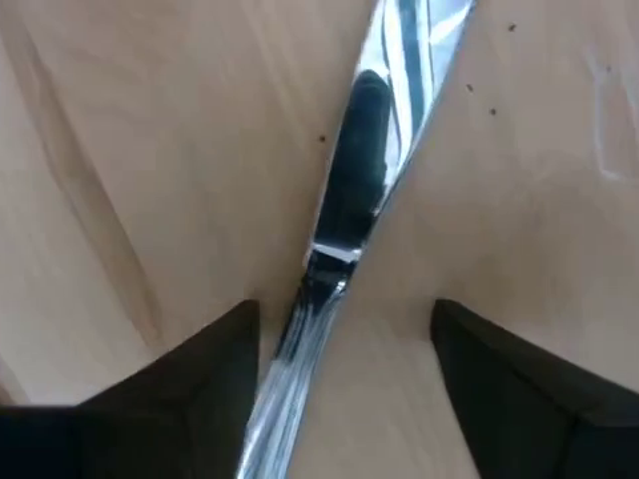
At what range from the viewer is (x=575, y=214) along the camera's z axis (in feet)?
0.269

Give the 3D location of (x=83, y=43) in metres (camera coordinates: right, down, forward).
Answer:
(-0.041, -0.034, 0.074)

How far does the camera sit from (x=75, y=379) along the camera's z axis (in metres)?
0.092

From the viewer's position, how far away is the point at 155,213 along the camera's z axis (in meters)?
0.082

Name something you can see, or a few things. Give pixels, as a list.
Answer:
- knife (340, 240)

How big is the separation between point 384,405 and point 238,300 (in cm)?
3.9

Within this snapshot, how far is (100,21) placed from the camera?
73 millimetres

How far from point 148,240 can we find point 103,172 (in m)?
0.015

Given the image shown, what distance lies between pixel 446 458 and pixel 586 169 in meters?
0.068

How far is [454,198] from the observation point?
81 millimetres

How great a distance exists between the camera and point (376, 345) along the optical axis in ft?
0.294

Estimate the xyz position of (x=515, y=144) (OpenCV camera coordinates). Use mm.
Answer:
(35, -17, 78)

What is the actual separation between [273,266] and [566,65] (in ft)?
0.208

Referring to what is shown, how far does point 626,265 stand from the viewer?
0.278 feet

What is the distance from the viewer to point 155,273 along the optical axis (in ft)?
0.279
